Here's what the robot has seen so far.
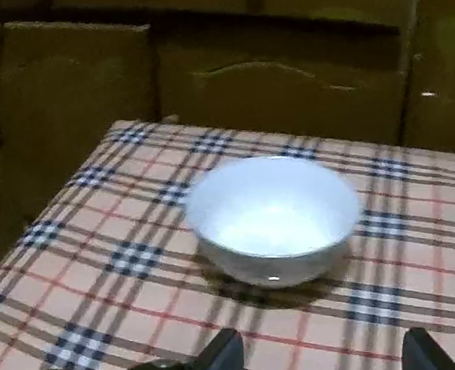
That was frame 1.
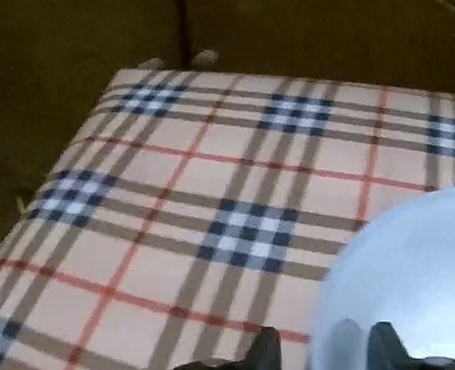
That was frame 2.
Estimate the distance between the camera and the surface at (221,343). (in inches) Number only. 8.1
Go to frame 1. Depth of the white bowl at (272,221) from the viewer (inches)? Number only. 16.8
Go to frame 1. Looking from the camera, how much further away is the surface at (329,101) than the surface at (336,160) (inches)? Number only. 6.8
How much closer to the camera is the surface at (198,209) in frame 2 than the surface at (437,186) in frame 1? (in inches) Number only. 9.6
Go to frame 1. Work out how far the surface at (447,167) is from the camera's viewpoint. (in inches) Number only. 21.3
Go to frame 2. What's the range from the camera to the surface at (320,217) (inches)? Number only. 10.0
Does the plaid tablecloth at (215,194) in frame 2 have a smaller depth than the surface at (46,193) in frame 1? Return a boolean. True
